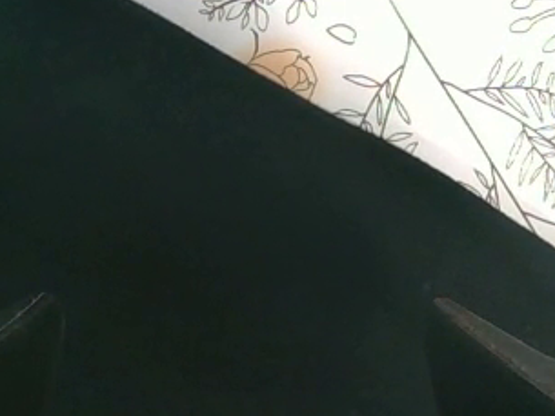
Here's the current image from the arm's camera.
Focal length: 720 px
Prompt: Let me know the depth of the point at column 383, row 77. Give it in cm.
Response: 17.3

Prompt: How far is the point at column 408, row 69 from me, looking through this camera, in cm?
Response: 17.3

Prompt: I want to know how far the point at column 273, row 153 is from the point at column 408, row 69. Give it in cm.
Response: 3.8

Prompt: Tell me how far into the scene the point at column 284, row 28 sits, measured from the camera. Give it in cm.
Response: 16.8

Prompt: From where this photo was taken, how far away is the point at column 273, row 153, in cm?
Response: 17.0

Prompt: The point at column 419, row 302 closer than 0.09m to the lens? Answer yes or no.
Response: no

